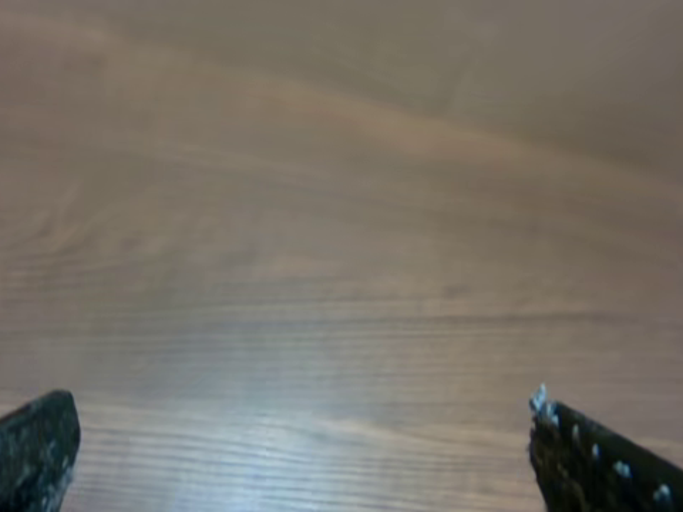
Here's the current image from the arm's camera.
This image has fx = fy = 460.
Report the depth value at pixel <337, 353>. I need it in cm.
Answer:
33.5 centimeters
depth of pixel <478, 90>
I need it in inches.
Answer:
21.8 inches
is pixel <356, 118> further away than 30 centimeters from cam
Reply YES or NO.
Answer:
YES
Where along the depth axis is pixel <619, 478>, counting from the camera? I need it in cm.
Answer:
7.3 centimeters
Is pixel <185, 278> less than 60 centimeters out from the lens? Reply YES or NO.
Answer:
YES
